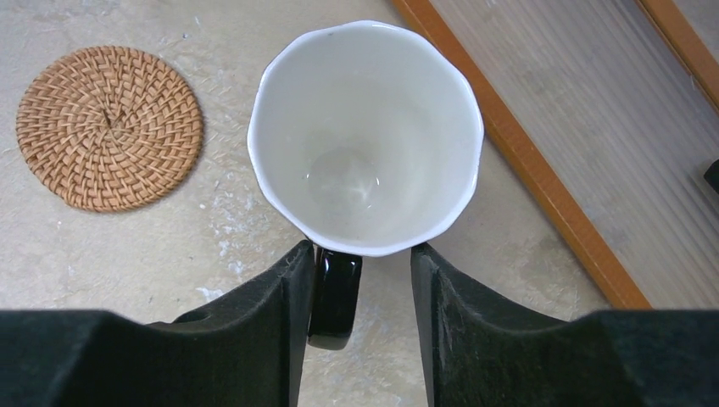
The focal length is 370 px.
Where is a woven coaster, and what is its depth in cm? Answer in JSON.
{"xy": [108, 127], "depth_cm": 21.2}
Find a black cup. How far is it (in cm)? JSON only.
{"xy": [337, 264], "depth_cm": 14.6}
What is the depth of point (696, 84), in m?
0.283
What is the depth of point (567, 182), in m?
0.263
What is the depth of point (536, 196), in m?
0.238
